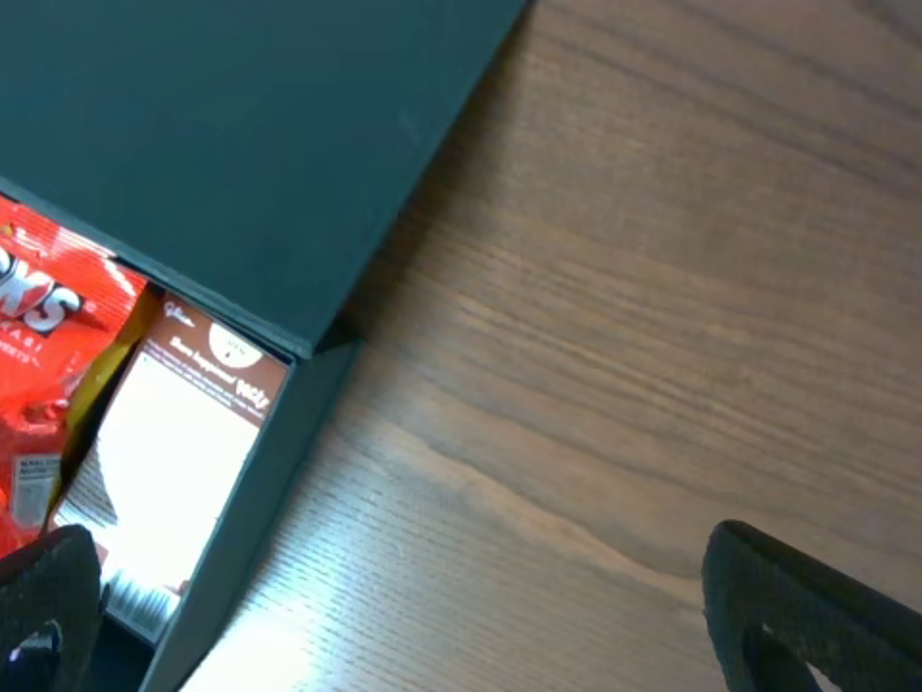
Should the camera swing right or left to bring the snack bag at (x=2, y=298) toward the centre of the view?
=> Left
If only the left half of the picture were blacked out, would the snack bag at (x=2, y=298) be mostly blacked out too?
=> Yes
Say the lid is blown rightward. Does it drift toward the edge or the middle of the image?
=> The middle
